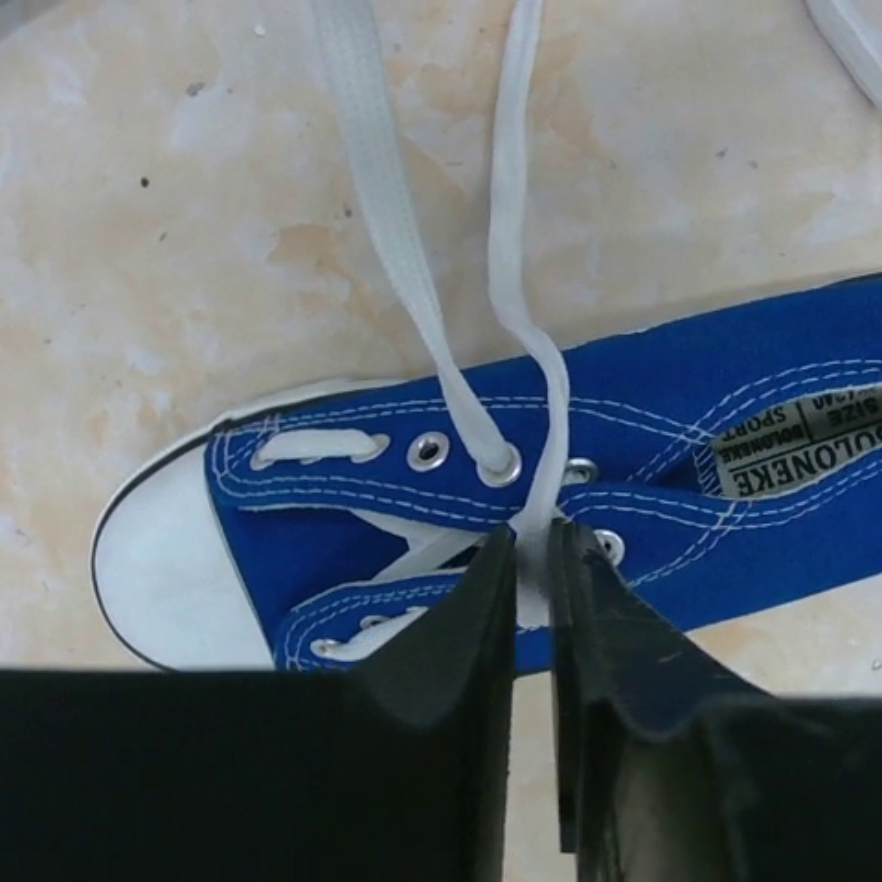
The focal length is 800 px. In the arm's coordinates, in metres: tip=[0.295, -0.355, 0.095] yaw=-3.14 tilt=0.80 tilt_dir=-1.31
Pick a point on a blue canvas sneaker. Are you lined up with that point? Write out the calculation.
Blue canvas sneaker: pixel (791, 440)
Spot straight below the gripper: (549, 537)
Offset right in the image ≈ 0.046 m
Offset up in the image ≈ 0.018 m
Image right, in the arm's axes = (cos(yaw), sin(yaw)) = (cos(-3.14), sin(-3.14)) = (-1.000, -0.002)
Image up, in the arm's axes = (-sin(yaw), cos(yaw)) = (0.002, -1.000)
Move = offset right × image right + offset up × image up = 0.046 × (-1.000, -0.002) + 0.018 × (0.002, -1.000) = (-0.046, -0.018) m
Goal = tip + move = (0.295, -0.355) + (-0.046, -0.018) = (0.249, -0.373) m
Distance to move = √((-0.046)² + (-0.018)²) = 0.049 m
Lined up (within 0.02 m)? 0.049 ≥ 0.02, so no
